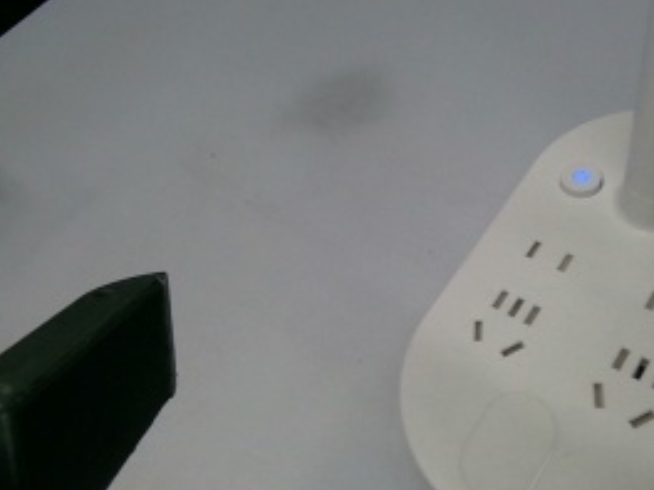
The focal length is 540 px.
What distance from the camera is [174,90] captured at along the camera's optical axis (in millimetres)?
397

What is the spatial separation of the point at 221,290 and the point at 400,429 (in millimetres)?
119

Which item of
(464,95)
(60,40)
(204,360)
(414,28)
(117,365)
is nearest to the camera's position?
(117,365)

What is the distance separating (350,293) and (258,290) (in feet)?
0.161

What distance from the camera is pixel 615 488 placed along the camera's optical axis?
0.144 metres

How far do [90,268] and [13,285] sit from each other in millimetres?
56

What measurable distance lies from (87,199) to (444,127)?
0.232 meters

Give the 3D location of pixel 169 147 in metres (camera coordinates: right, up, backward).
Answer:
(-0.102, 0.064, -0.362)

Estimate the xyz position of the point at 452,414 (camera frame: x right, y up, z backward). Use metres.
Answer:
(0.041, -0.055, -0.172)

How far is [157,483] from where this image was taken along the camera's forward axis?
0.232 meters

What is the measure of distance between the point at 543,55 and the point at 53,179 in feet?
1.079

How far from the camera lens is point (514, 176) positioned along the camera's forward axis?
249mm

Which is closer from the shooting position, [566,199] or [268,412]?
[566,199]

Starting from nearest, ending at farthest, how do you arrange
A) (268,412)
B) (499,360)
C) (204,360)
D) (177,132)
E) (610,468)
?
(610,468) < (499,360) < (268,412) < (204,360) < (177,132)

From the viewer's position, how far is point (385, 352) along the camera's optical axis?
0.226 m

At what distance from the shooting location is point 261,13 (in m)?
0.414

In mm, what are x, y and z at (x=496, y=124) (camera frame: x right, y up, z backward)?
(88, 62, -271)

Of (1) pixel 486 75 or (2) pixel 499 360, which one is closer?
(2) pixel 499 360

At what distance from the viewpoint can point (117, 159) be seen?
374 millimetres

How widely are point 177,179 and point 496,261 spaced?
21.6cm

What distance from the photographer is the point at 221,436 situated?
233 mm

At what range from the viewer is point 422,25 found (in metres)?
0.336
